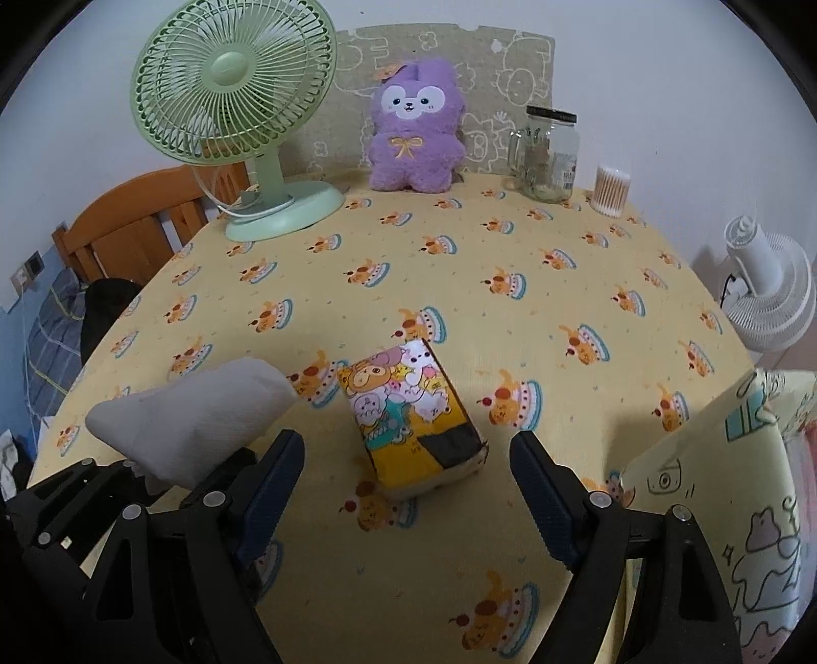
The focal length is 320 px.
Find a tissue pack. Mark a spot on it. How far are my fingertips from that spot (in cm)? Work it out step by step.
Where the fingertips would meet: pixel (408, 438), depth: about 12.9 cm
Tissue pack: pixel (414, 414), depth: about 13.9 cm
Forward = object depth - fingertip depth = 13.9 - 12.9 = 1.0 cm
Right of the fingertips: about 0.3 cm
Down from the fingertips: about -0.8 cm
Total distance = sqrt(forward^2 + right^2 + down^2) = sqrt(1.0^2 + 0.3^2 + (-0.8)^2) = 1.3 cm
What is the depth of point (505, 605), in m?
0.098
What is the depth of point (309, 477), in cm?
14.6
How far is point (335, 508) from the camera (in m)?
0.134
